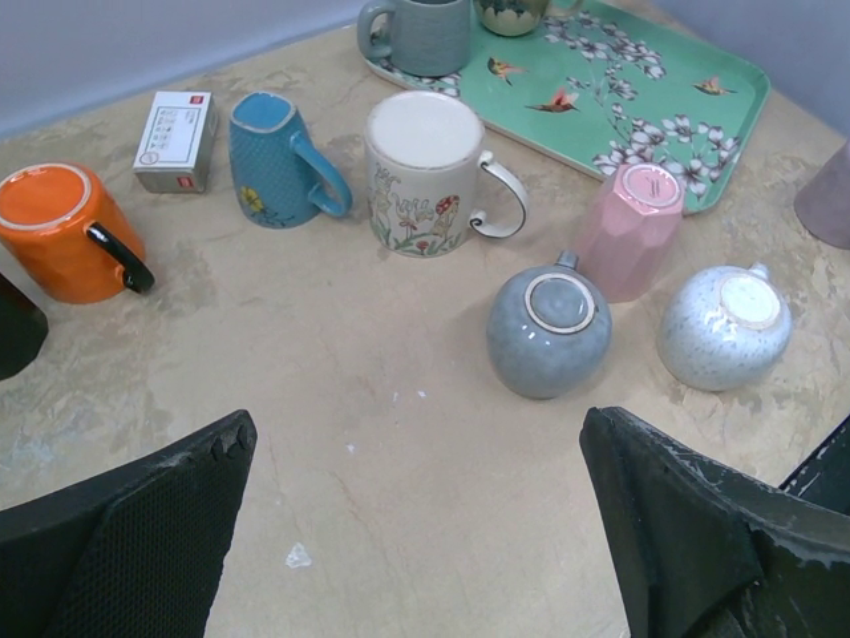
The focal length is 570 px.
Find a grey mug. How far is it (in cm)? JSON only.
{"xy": [423, 45], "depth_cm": 63.6}
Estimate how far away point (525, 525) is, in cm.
42.1
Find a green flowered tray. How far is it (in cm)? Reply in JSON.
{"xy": [603, 89], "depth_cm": 69.0}
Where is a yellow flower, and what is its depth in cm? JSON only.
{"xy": [251, 198], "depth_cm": 51.2}
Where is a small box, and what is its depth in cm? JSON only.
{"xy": [177, 142], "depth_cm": 53.7}
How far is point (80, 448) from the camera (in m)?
0.419
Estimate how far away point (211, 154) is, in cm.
57.7
